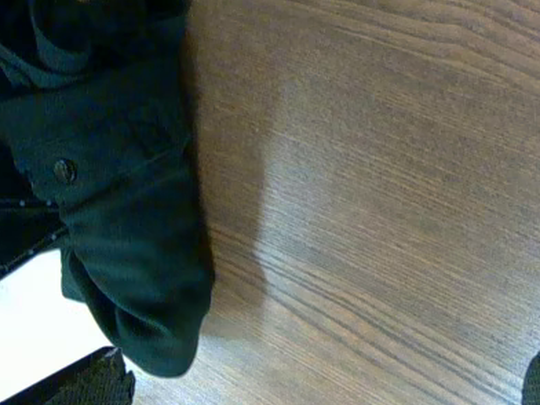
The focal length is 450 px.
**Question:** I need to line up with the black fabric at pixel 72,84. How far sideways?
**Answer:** left by 12.8 centimetres

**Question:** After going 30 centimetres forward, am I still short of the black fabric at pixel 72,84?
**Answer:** no

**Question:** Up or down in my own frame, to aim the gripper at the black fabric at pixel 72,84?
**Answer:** up

